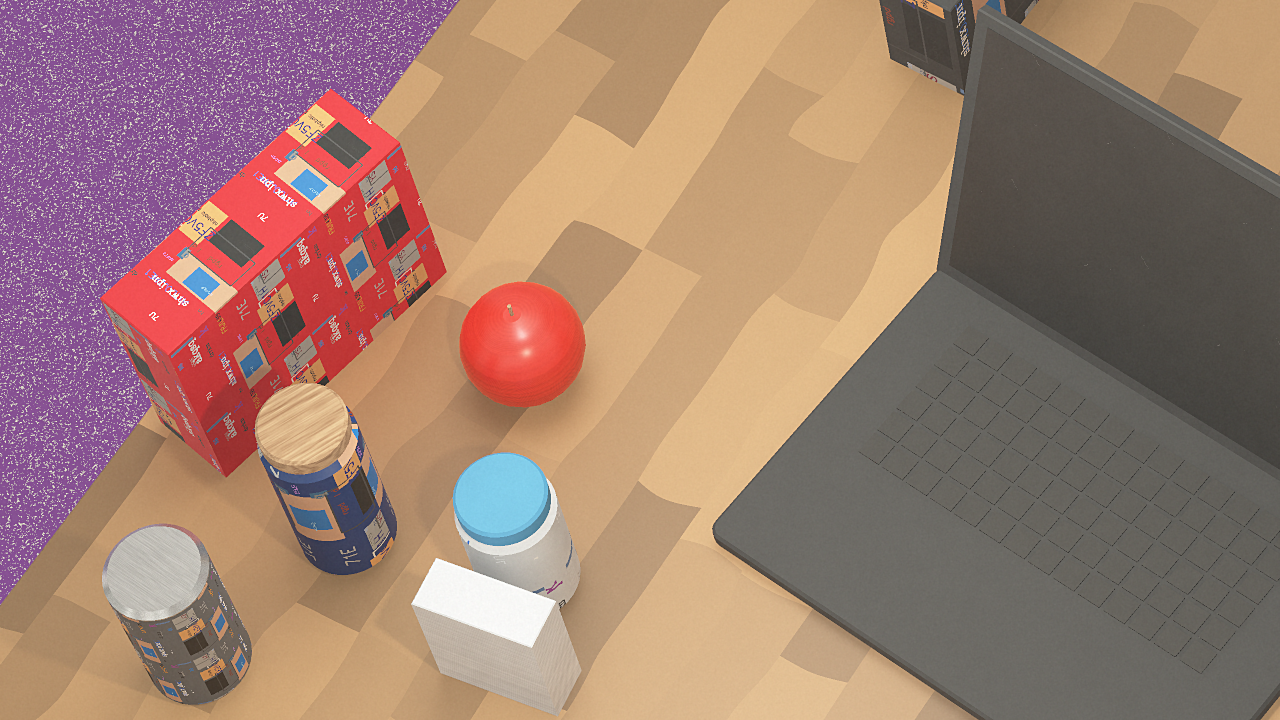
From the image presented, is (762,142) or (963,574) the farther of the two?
(762,142)

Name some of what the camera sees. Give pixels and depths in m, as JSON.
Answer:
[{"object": "jar", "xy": [325, 479], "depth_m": 2.729}, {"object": "can", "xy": [177, 613], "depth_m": 2.704}]

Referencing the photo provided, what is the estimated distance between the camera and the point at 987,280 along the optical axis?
2.841 meters

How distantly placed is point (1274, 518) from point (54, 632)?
2.505 ft

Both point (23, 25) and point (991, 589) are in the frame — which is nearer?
point (991, 589)

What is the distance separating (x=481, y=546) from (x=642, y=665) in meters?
0.131

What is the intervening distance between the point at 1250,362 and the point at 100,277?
163.9cm

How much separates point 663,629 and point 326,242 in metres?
0.319

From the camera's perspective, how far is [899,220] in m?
2.906

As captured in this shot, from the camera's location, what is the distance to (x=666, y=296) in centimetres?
290.4

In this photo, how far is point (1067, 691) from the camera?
270.4 cm

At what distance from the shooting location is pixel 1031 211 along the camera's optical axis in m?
2.780

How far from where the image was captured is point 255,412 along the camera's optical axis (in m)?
2.866

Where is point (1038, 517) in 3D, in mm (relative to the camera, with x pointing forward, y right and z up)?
(2766, 243, -96)

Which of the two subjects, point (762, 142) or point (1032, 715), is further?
point (762, 142)

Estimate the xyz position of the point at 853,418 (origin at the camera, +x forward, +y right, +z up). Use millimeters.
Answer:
(2823, 133, -36)

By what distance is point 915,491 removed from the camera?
2.790 metres

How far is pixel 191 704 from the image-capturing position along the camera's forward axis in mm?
2800
